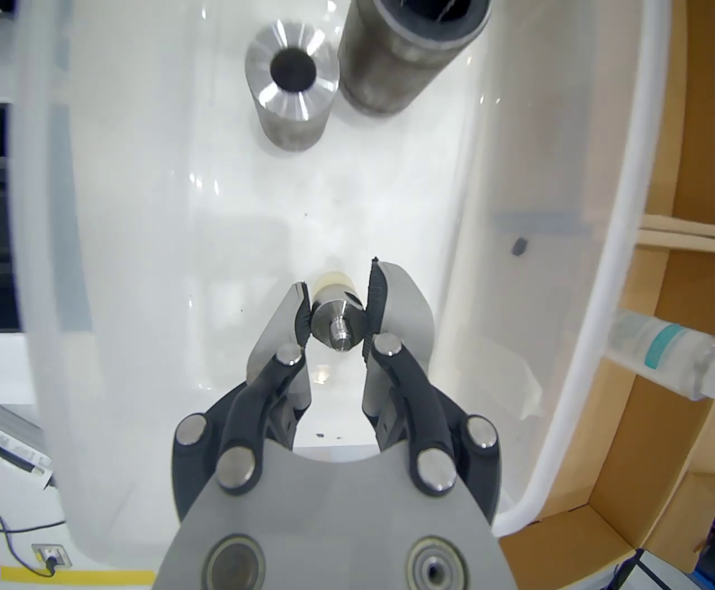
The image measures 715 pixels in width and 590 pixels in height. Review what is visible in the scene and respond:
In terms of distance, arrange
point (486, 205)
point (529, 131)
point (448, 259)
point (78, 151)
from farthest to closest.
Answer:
1. point (448, 259)
2. point (486, 205)
3. point (529, 131)
4. point (78, 151)

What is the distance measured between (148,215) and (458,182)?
0.18 meters

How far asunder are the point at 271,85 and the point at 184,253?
0.10 meters

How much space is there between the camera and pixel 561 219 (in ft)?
0.38

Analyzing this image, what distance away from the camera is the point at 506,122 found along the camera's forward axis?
0.15 metres

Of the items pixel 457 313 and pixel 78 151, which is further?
pixel 457 313

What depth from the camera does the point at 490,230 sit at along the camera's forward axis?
159 millimetres

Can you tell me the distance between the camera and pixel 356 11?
0.10 metres

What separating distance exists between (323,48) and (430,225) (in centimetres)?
11.6

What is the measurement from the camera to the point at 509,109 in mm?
148

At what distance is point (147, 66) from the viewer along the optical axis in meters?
0.11

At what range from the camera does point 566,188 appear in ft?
0.37

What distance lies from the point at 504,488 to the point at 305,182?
0.661 feet

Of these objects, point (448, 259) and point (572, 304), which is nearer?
point (572, 304)

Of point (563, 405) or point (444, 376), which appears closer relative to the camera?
point (563, 405)

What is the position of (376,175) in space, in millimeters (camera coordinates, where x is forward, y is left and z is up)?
(168, -17, 67)

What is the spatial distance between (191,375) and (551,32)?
0.28 m

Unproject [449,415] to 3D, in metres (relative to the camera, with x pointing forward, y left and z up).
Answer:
(0.074, -0.028, -0.038)

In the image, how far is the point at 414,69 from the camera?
105 mm

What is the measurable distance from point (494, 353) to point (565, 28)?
0.17 m

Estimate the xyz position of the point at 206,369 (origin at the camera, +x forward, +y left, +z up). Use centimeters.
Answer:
(17.5, 9.5, -5.9)

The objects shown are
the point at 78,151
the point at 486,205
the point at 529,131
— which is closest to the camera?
the point at 78,151

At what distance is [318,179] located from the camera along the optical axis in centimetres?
16.2
